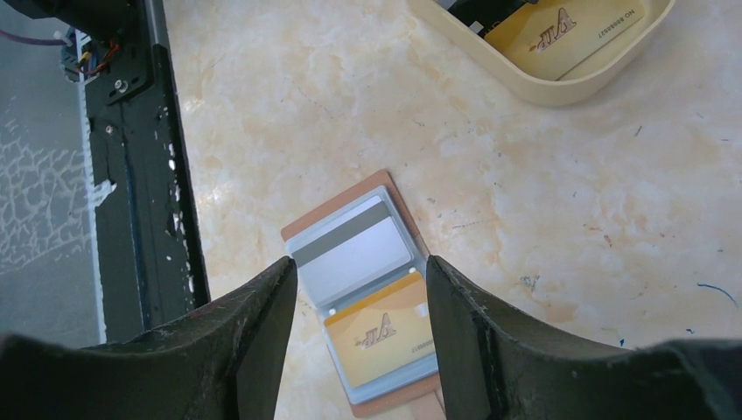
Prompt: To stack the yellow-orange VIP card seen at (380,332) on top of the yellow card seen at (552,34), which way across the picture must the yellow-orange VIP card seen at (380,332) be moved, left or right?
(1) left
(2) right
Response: 2

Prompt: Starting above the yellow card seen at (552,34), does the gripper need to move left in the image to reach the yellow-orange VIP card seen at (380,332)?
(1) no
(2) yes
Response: 2

